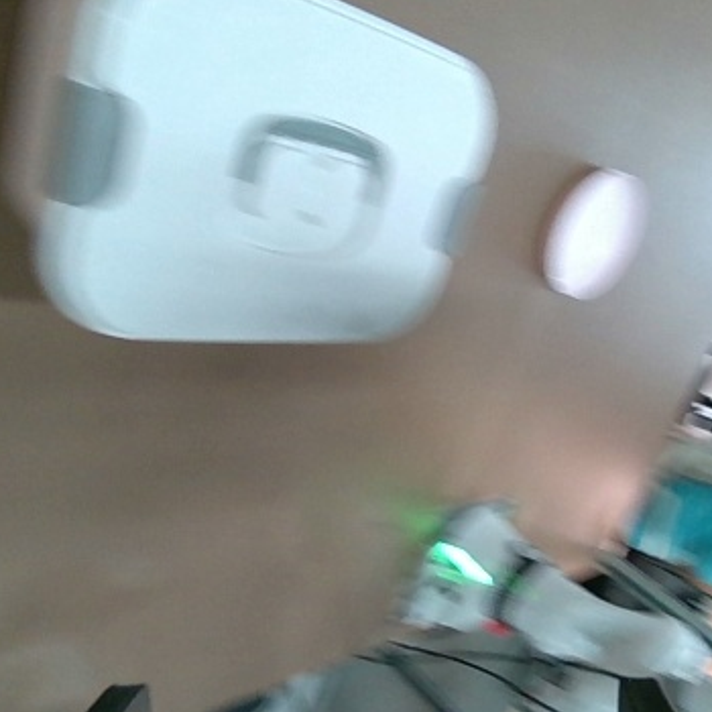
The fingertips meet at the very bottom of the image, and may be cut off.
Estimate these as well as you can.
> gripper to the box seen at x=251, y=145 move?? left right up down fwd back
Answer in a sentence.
I can touch the box seen at x=251, y=145 with my fingertips by moving 4.3 in to the left, 7.6 in up and 14.0 in forward.
